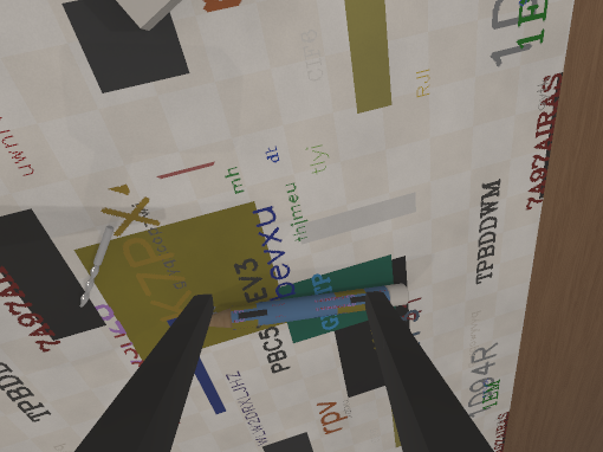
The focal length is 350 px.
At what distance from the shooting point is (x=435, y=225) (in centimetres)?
22.6

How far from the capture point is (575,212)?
1.346m

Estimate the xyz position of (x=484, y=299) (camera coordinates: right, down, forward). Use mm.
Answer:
(141, 57, 268)

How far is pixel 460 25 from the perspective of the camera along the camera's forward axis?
0.569 feet

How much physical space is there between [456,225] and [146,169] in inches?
7.54

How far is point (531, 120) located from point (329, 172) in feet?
0.414

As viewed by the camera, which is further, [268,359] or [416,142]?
[268,359]

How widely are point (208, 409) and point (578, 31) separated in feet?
4.499

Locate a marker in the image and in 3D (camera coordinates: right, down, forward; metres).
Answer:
[304,307], at (0.002, 0.051, 0.218)

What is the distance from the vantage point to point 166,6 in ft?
0.435

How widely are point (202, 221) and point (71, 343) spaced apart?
11.3 cm

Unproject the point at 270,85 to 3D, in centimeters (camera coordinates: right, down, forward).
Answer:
(-1.5, -6.8, 16.7)

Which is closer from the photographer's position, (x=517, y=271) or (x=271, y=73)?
(x=271, y=73)

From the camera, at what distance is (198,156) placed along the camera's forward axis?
0.575 ft

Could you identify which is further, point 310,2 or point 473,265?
point 473,265

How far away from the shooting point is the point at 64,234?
17.9 centimetres

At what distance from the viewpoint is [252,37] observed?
15.7 centimetres

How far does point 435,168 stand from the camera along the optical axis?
0.207 metres
